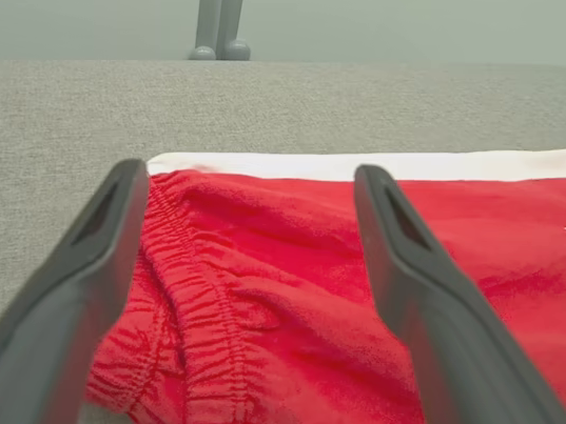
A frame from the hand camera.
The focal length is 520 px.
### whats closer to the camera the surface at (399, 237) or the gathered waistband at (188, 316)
The surface at (399, 237)

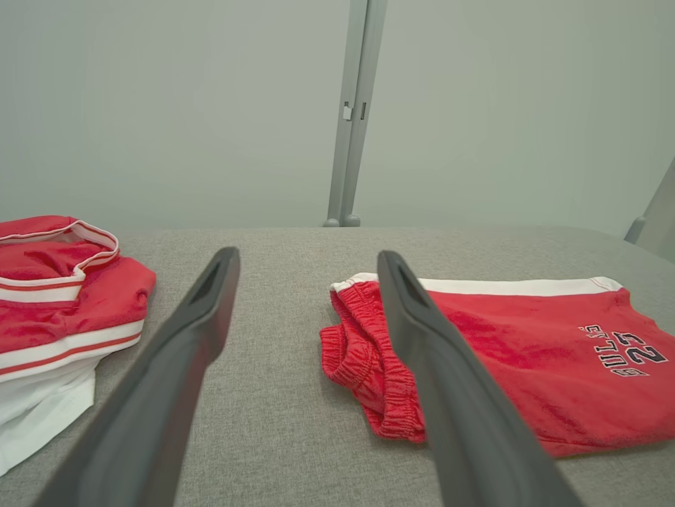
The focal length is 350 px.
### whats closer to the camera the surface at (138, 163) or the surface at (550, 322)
The surface at (550, 322)

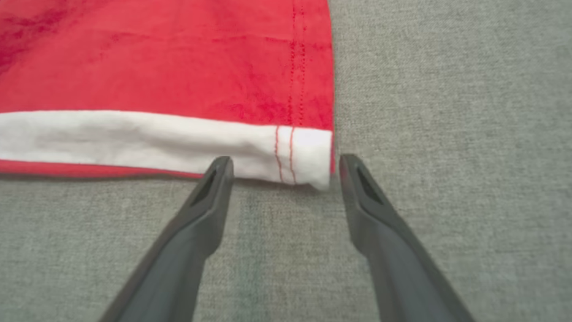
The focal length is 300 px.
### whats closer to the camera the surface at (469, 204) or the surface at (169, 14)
The surface at (469, 204)

